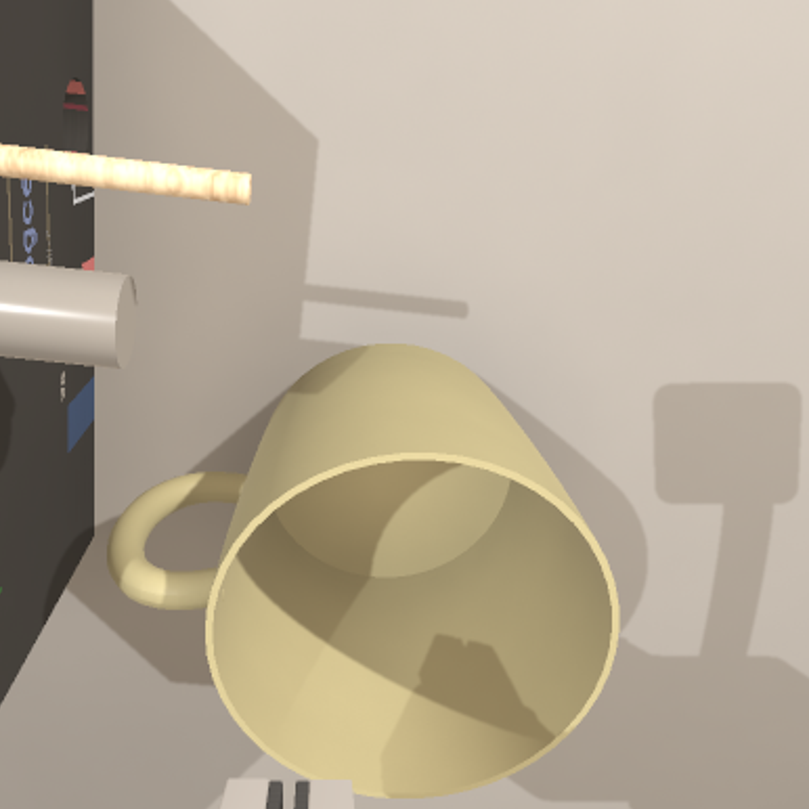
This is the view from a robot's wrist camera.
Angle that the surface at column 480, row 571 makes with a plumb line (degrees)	4 deg
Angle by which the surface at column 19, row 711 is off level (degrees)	0 deg
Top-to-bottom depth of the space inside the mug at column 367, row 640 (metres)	0.098 m
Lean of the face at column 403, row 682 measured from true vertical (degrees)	2 deg
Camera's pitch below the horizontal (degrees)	70 deg
